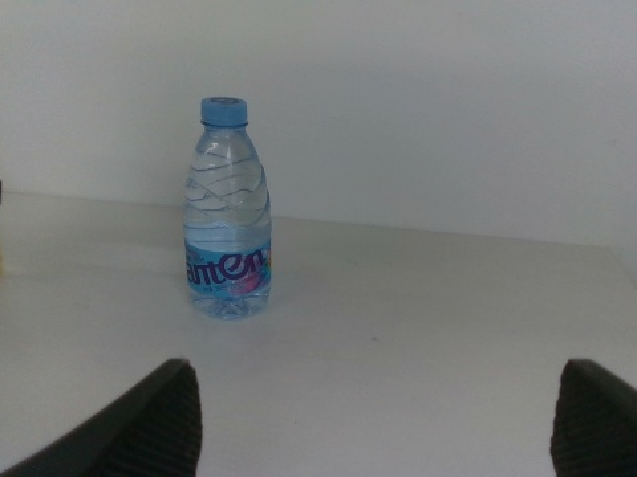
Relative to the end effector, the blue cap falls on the left.
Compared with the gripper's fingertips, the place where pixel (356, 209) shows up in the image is higher.
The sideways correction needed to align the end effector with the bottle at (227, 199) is 10 centimetres left.
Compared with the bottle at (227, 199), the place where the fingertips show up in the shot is lower.
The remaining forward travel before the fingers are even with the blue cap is 33 centimetres.
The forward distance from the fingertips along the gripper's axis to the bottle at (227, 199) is 32 centimetres.
